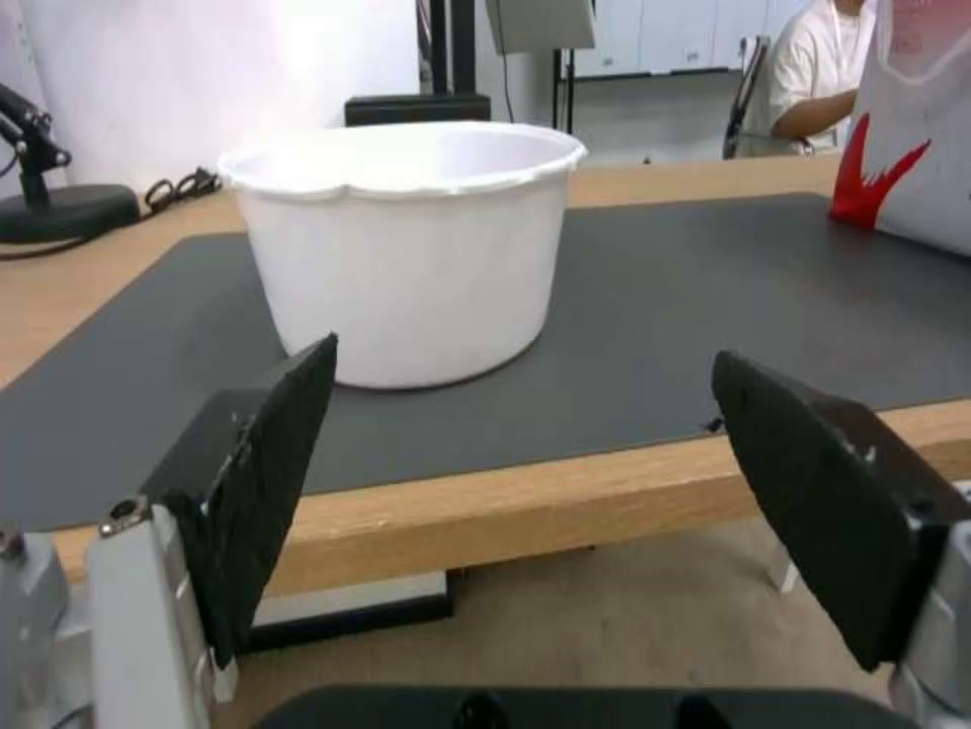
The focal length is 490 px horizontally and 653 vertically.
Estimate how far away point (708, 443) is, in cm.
25.4
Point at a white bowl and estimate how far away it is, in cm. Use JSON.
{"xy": [406, 239], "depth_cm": 24.2}
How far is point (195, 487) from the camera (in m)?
0.079
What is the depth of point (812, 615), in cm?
113.4
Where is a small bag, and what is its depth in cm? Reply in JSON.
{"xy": [905, 170], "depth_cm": 45.2}
